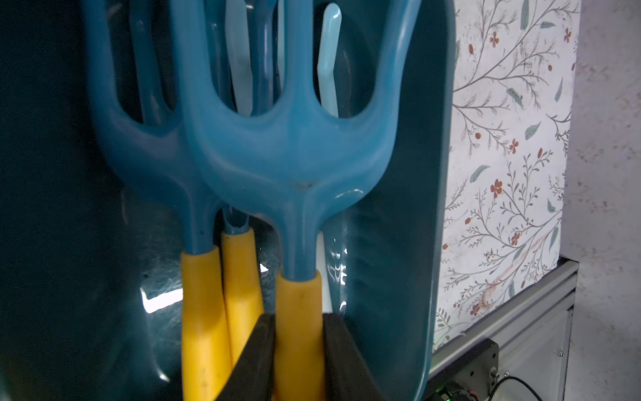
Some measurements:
1. Give the 3D distance separating pixel (148, 254) and pixel (205, 336). Report lengths in mm.
approximately 52 mm
2. Give the 3D distance separating pixel (464, 129) and pixel (188, 170). Report lengths in mm.
approximately 225 mm
3. Give the 3D distance separating pixel (385, 321) and pixel (324, 214). Report lengths in mm.
approximately 105 mm
4. What distance is pixel (188, 170) from the camera at in mm?
approximately 90 mm
5. distance from camera to pixel (486, 291) in mm?
approximately 253 mm
6. Looking at this photo, would you say pixel (205, 336) is nearer to the camera than pixel (464, 129)?
yes
7. Camera-to-pixel (324, 214) range in mm?
approximately 76 mm
8. Find the depth of pixel (385, 321). Report lengths in mm.
approximately 142 mm
